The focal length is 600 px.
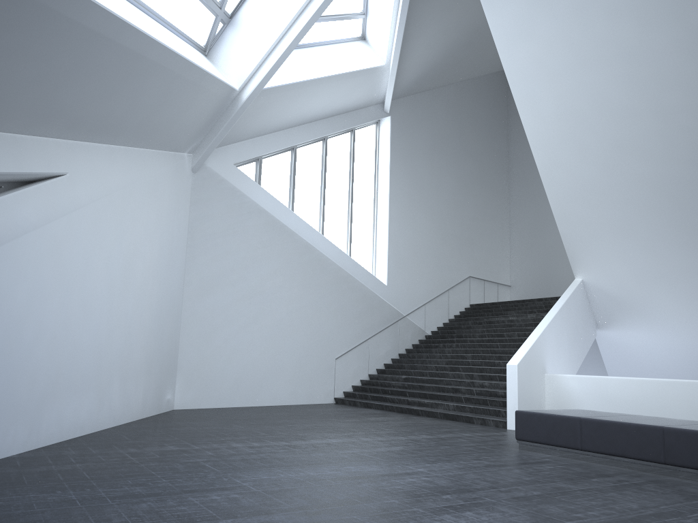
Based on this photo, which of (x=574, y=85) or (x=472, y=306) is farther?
(x=472, y=306)

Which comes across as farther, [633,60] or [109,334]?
[633,60]

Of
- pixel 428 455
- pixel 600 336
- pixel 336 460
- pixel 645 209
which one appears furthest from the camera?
pixel 600 336

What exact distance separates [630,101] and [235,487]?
9.97 metres

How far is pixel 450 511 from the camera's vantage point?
507cm

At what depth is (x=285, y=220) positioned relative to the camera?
16.7m

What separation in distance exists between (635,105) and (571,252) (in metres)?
5.70

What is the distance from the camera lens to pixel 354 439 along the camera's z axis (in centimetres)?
950

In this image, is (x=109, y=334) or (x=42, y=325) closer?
(x=42, y=325)

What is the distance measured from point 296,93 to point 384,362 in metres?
8.85

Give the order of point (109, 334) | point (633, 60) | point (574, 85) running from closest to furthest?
point (109, 334) < point (633, 60) < point (574, 85)

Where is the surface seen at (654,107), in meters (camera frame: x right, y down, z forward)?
(5.63, -2.83, 11.12)

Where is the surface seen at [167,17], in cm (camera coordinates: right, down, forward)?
(-316, -425, 1051)

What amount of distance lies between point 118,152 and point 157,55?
2.26m

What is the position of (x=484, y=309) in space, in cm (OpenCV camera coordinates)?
(502, 178, 2241)

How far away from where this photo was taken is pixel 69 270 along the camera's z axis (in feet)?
27.2

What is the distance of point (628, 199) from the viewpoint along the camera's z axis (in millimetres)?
13369

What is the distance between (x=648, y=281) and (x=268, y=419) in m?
9.82

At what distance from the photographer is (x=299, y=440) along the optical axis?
30.2 ft

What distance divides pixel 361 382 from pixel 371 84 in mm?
9039

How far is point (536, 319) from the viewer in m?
18.4

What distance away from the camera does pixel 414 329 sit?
2071cm

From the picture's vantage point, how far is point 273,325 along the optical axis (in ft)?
52.6
